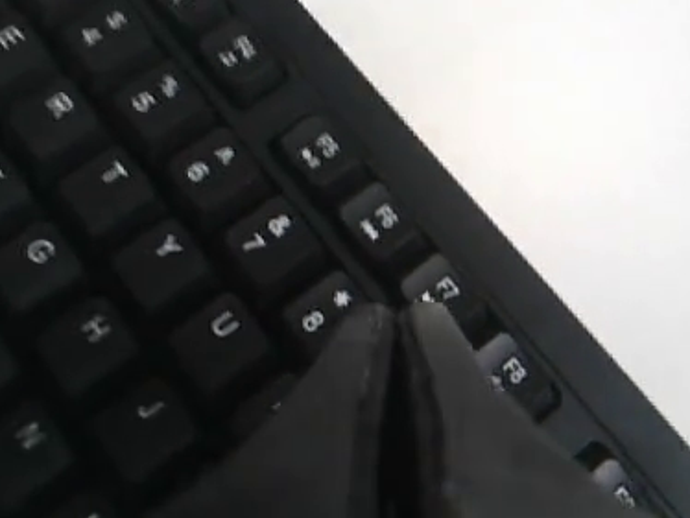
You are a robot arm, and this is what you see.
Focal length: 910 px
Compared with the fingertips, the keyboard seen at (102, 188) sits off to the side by 56 mm to the left.
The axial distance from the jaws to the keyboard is 67 mm.
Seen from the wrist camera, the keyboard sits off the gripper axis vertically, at 5 mm up.
